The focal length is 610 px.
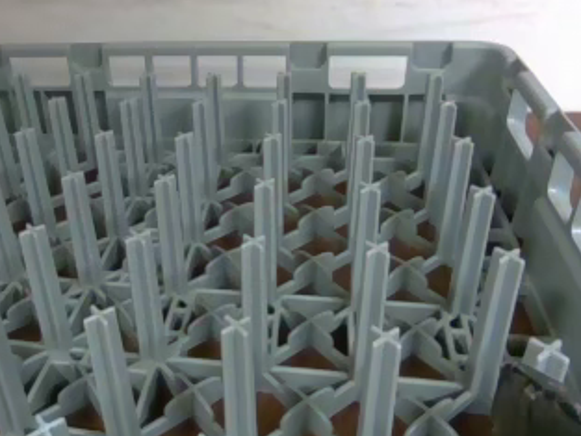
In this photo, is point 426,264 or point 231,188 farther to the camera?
point 231,188

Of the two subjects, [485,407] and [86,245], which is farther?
[86,245]

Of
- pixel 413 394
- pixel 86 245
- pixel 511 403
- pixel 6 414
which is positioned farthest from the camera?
pixel 86 245

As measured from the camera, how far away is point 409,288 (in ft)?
1.210

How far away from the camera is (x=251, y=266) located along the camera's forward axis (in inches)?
11.07

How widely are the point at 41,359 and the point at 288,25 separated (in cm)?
40.0

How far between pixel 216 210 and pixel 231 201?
0.020 metres

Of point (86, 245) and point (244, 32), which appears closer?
point (86, 245)

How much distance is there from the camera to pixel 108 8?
57.5 cm

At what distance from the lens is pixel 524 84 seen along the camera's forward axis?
416mm

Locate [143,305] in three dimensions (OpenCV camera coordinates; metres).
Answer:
(-0.071, 0.042, 0.287)

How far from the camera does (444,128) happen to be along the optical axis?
0.415 meters

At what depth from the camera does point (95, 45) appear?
0.500 meters

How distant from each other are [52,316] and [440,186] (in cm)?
26.0

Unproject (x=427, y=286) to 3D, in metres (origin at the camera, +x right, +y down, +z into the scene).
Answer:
(0.077, 0.039, 0.363)

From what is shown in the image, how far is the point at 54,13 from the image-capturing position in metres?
0.579

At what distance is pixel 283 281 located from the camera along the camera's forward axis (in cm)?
37.9

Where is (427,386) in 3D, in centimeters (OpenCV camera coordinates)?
(6.2, 7.8, 29.4)

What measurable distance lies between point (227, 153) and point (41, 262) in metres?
0.241

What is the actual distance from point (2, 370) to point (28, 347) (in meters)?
0.056

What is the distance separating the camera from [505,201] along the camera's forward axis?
17.48 inches

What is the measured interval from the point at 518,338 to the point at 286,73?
272mm

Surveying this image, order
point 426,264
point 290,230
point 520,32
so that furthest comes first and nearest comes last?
point 520,32, point 290,230, point 426,264
